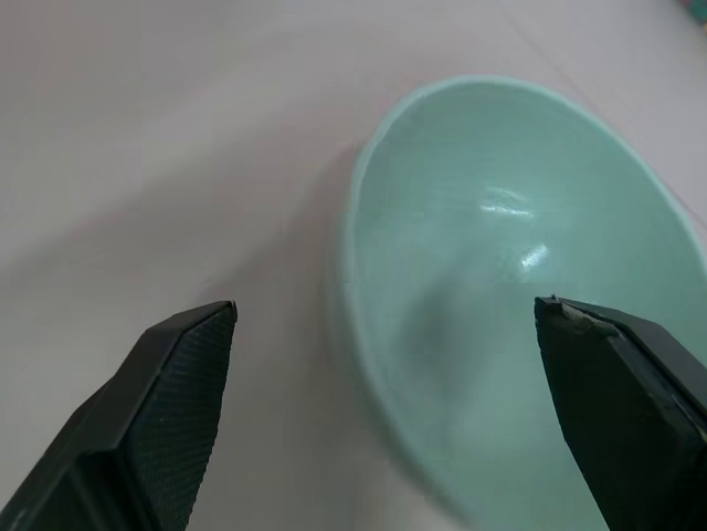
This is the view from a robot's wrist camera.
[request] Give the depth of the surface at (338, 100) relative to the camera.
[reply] That's 17.2 centimeters.
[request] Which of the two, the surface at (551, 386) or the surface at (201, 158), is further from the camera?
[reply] It's the surface at (201, 158).
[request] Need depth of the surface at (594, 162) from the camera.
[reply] Roughly 16.8 centimeters.
